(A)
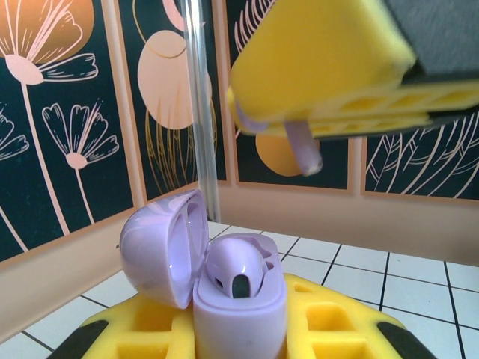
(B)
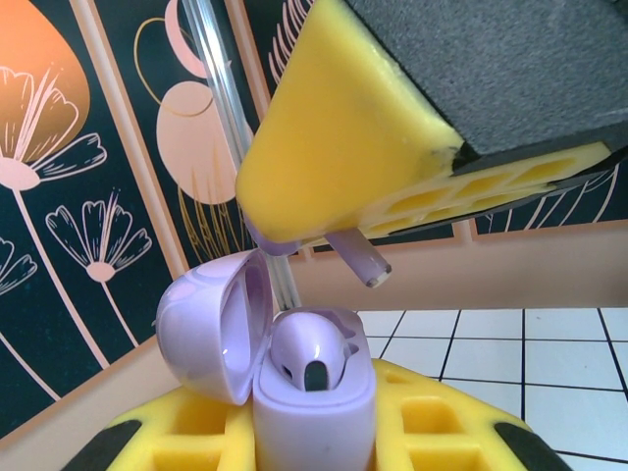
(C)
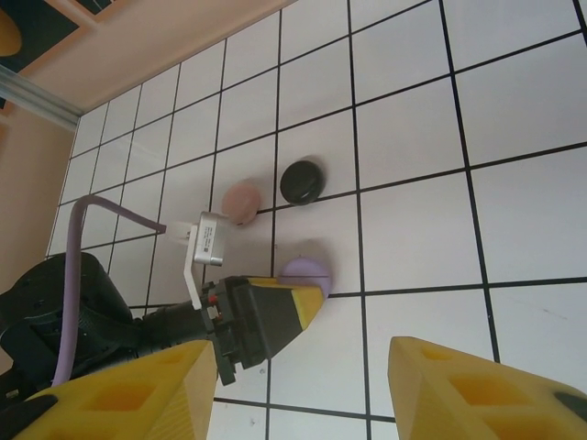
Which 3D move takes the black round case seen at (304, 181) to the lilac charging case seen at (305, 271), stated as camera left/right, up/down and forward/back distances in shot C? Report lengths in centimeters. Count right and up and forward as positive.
+0.1, -8.8, -3.9
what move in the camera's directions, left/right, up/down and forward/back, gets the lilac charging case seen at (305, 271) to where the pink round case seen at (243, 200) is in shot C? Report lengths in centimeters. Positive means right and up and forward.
-6.8, +7.1, +8.1
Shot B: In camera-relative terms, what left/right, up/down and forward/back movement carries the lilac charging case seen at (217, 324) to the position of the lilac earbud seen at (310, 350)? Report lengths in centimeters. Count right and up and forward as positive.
+1.5, -0.4, +0.0
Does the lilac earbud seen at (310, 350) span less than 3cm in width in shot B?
yes
